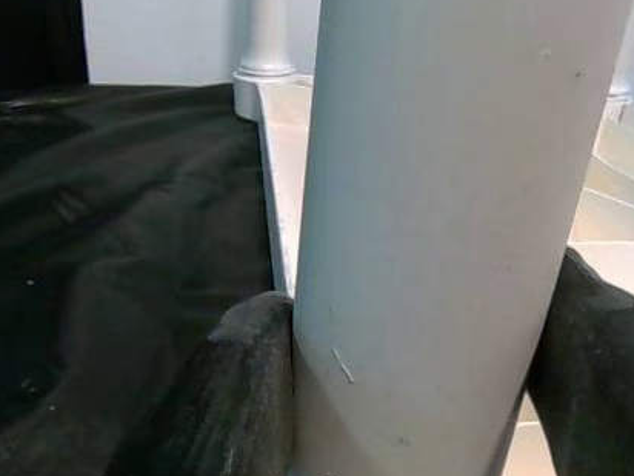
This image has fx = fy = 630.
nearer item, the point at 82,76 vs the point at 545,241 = point at 545,241
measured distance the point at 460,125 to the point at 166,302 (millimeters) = 241
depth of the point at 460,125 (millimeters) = 67
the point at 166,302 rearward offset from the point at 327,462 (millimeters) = 202
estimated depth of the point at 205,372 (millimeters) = 74
